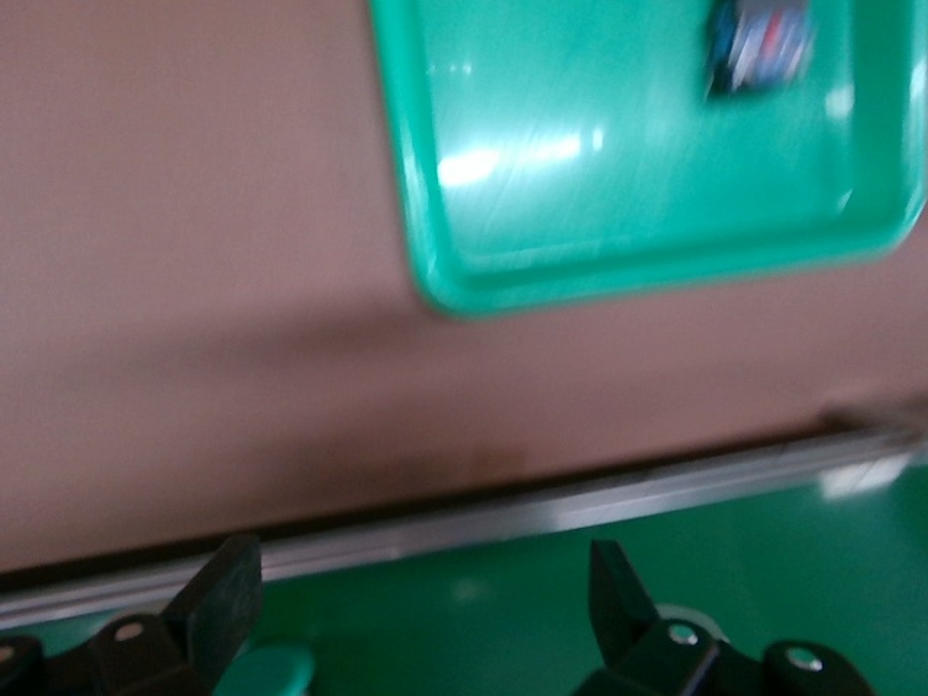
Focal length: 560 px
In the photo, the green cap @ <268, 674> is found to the left of the gripper.
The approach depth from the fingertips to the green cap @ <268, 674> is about 6 centimeters.
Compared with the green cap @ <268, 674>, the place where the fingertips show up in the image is higher.
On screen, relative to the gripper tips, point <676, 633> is lower.
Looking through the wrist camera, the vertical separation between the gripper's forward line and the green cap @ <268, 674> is 9 centimeters down.
